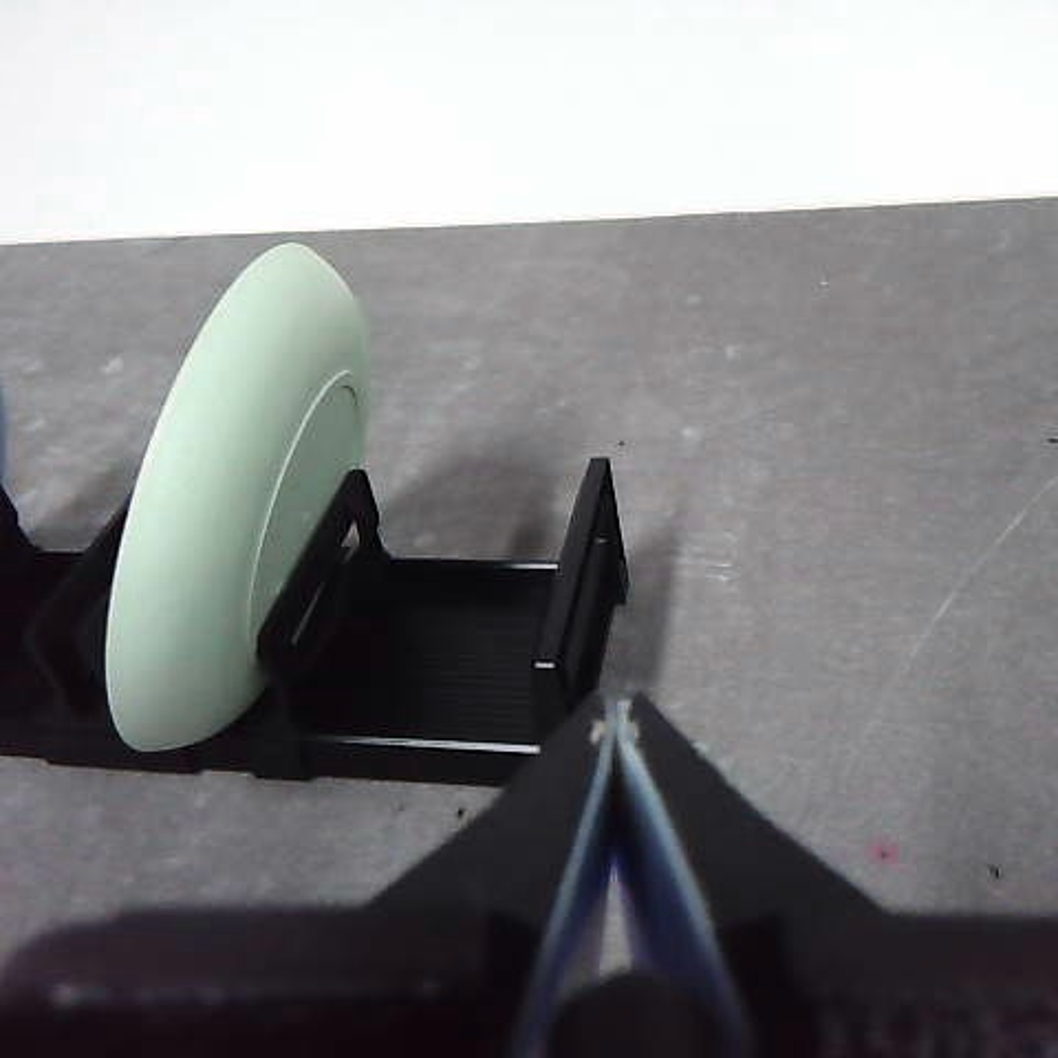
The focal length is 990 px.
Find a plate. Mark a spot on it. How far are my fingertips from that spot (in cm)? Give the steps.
Where the fingertips would meet: pixel (616, 717), depth ≈ 13.4 cm
Plate: pixel (258, 430), depth ≈ 31.4 cm
Ahead = object depth - fingertip depth = 31.4 - 13.4 = 18.0 cm
Right of the fingertips ≈ -11.3 cm
Down from the fingertips ≈ -5.6 cm
Distance = √(ahead² + right² + down²) = √(18.0² + (-11.3)² + (-5.6)²) = 22.0 cm
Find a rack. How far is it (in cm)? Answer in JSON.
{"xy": [430, 671], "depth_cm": 44.0}
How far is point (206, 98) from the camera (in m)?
0.769
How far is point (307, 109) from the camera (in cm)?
76.4
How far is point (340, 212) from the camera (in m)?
0.815
